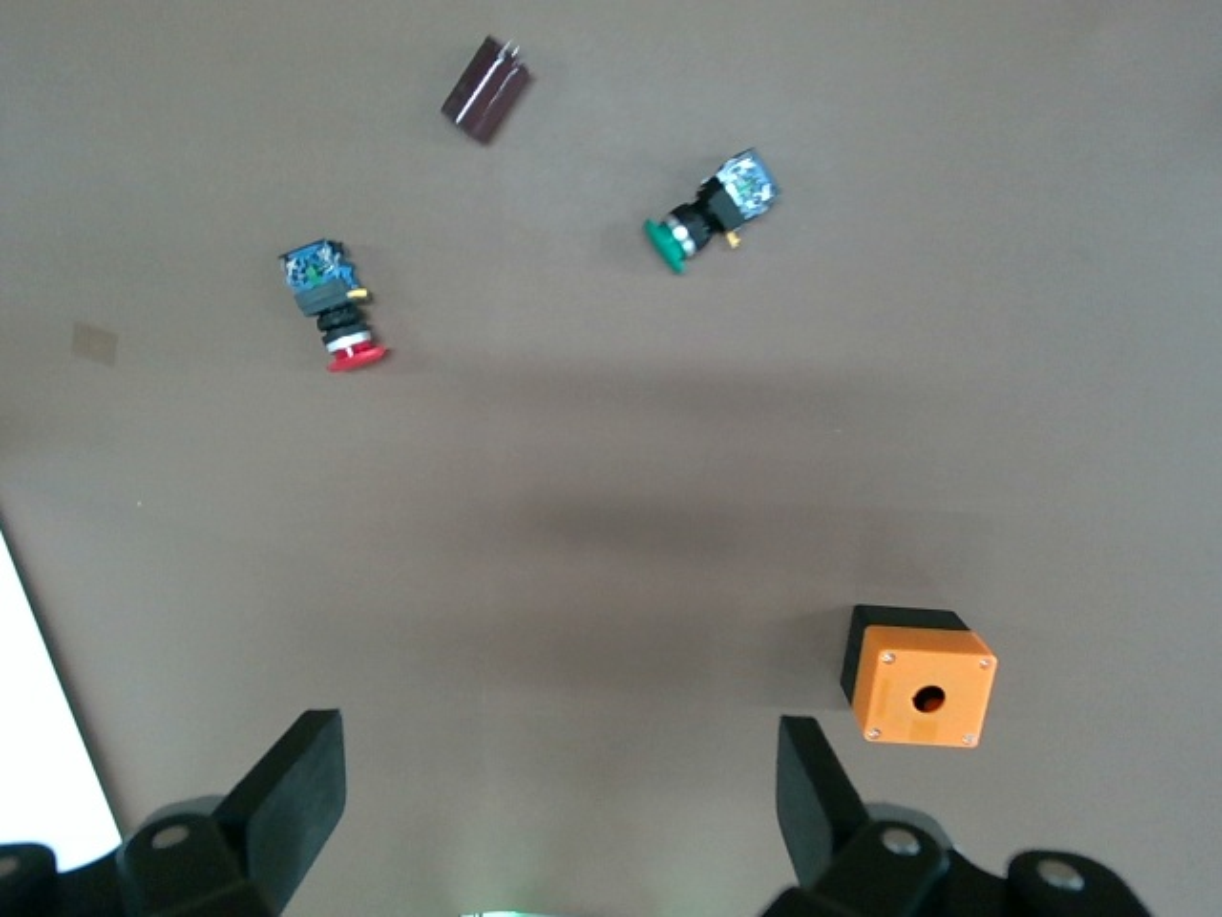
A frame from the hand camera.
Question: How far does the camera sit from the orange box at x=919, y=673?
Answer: Looks like 48.4 cm.

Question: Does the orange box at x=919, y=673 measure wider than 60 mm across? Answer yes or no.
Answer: Yes.

